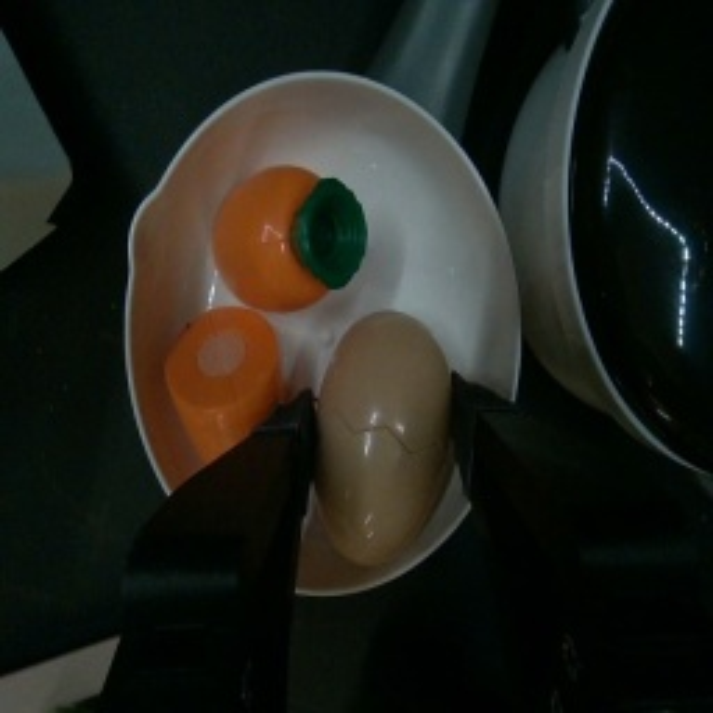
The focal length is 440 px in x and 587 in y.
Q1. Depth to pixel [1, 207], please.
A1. 10.9 cm

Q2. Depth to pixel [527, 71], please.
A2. 15.4 cm

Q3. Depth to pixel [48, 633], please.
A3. 14.7 cm

